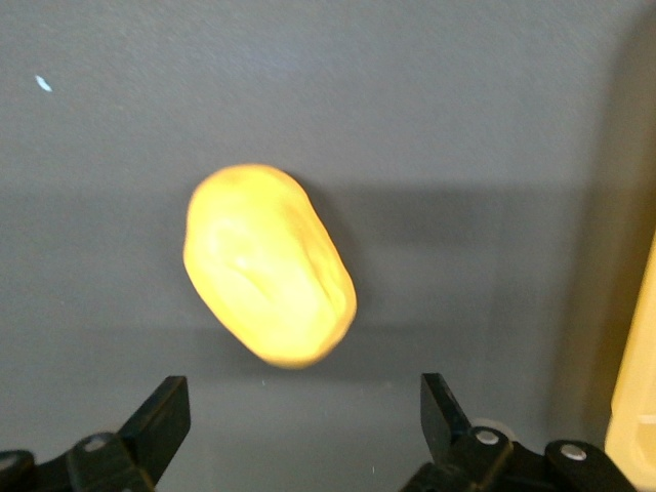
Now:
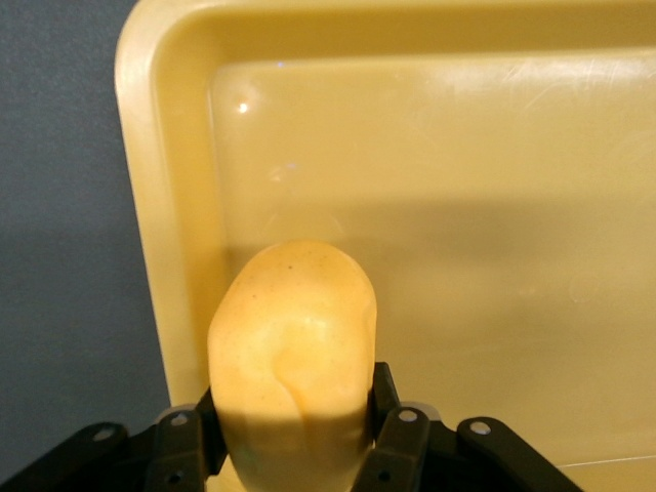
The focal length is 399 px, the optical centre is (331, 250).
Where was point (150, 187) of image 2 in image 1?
out of view
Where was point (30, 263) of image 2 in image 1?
[505, 200]
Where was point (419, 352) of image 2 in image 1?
out of view
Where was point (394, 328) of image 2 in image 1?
out of view
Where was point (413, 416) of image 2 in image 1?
on the gripper
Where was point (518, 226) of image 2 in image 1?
out of view
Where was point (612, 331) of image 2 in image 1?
out of view
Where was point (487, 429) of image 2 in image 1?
on the gripper
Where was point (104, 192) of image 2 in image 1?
[590, 139]
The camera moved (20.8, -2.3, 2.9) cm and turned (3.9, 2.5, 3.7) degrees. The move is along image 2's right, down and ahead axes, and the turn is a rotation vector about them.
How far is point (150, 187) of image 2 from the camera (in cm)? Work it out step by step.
Match in image 1: out of view, so can't triangulate
Depth by eye ≈ 14.0 cm
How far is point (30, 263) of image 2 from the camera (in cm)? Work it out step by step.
Match in image 1: (505, 200)
Lens distortion: small
Corrected for the turn = (505, 200) rotated by (-3.9, -2.5, -3.7) degrees = (481, 218)
Disparity in x = 481 − 30 = 451 px
Pixels from centre = 481 − 331 = 150 px
Depth = (focal length × move right − pixels from centre × move ahead) ÷ disparity = (399 × 20.8 − 150 × 2.9) ÷ 451 = (8299.2 − 435) ÷ 451 = 7864.2 ÷ 451 = 17.4 cm
